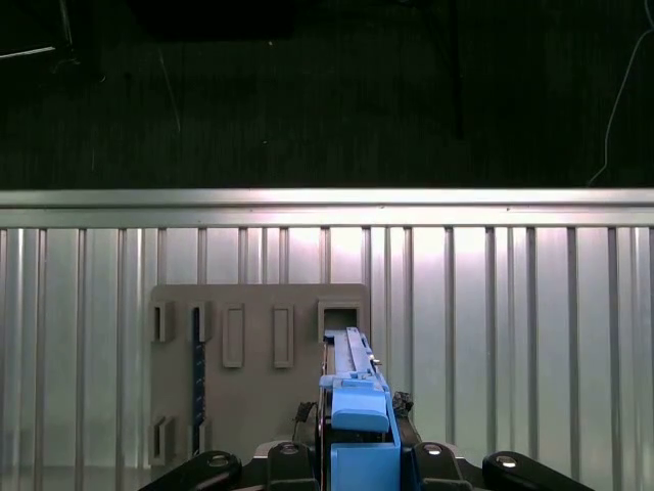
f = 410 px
Is the spot at pixel (182,41) more distant from the camera than 60 centimetres? Return JSON. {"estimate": true}
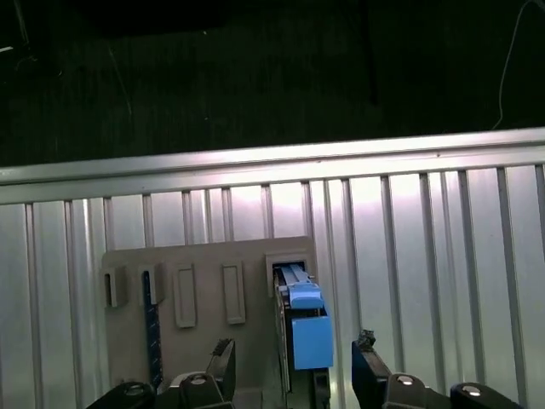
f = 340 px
Is the spot at pixel (371,104) more distant from the camera than 48 centimetres? Return JSON. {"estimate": true}
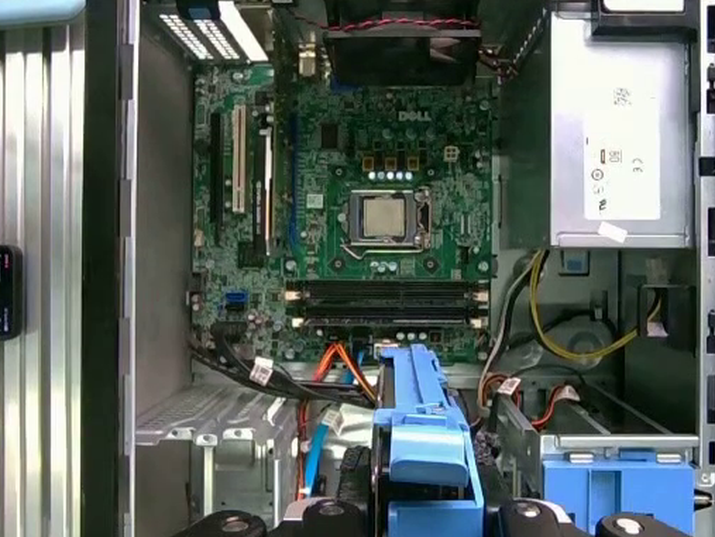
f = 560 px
Is the spot at pixel (597,372) more distant from the camera than 20 centimetres? Return JSON. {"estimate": true}
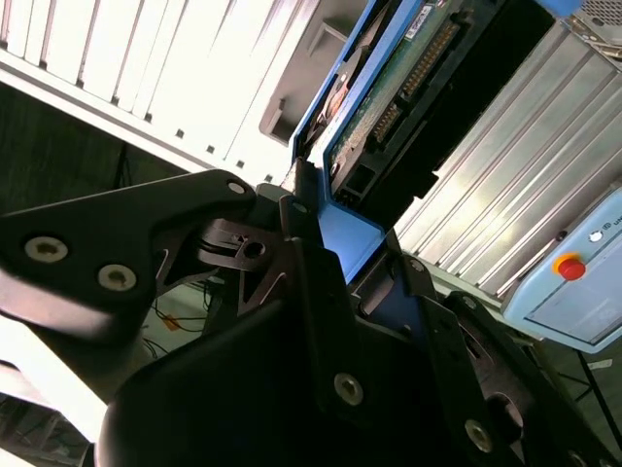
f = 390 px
Is the spot at pixel (580,290) more distant from the camera than 20 centimetres? Return JSON. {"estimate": true}
